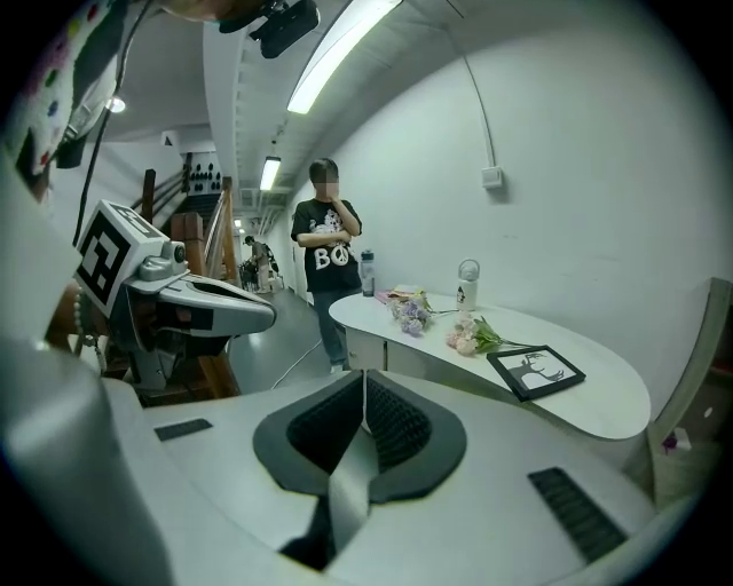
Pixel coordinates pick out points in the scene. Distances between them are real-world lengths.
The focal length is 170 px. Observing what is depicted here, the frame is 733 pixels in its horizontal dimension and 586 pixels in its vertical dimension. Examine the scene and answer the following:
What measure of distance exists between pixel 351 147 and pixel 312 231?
1.078 m

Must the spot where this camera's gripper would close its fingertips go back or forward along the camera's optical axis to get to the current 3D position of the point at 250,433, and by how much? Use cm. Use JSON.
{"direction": "back", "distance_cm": 6.2}

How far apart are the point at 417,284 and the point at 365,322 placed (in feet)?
1.866

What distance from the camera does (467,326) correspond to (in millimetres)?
404

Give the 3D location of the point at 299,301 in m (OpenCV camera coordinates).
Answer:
(-1.509, 0.305, 3.696)

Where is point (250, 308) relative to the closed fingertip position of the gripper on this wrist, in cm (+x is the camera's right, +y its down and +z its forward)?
(-9.8, -3.5, 3.1)

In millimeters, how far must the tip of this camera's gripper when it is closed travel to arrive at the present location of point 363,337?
563

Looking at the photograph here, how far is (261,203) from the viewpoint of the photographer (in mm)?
3675

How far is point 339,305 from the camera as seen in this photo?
82.6cm

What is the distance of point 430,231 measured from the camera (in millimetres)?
924

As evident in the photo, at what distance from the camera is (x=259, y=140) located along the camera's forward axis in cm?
165.9

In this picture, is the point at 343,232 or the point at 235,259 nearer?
the point at 343,232

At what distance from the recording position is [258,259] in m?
4.168

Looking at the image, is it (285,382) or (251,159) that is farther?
(251,159)

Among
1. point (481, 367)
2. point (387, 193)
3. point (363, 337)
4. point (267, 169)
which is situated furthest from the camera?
point (267, 169)

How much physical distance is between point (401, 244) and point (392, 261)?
0.150m

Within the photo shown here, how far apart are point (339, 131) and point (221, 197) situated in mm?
1788

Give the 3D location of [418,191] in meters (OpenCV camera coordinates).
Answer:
(0.304, -0.572, 0.929)

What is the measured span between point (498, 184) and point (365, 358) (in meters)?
0.911

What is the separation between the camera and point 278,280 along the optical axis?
4832 mm

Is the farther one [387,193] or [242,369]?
[242,369]

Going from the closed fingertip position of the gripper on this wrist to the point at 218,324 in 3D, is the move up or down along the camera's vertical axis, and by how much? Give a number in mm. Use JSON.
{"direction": "up", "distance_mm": 22}

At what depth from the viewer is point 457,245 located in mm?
807

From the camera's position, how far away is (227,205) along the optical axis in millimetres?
2171

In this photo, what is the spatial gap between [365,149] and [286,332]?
2.291 metres

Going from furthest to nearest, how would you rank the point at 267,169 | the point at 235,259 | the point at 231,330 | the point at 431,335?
1. the point at 235,259
2. the point at 267,169
3. the point at 431,335
4. the point at 231,330

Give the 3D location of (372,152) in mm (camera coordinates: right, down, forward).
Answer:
(43, -1070, 1166)
